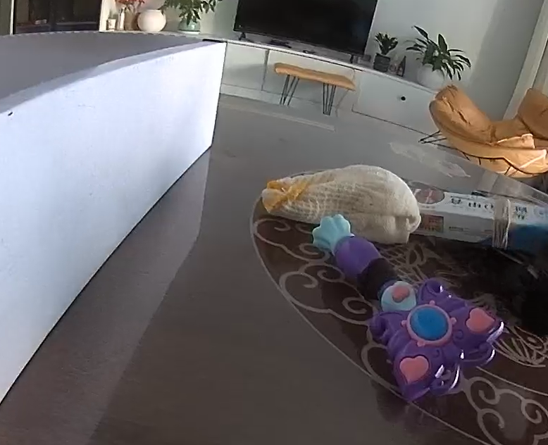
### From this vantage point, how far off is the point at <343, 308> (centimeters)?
21.0cm

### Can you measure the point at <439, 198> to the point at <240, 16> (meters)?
2.964m

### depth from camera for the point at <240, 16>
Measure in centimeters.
282.8cm

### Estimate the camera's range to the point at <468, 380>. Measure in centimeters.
18.1cm

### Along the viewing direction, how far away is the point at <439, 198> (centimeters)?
27.1cm

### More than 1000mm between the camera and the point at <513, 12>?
yes

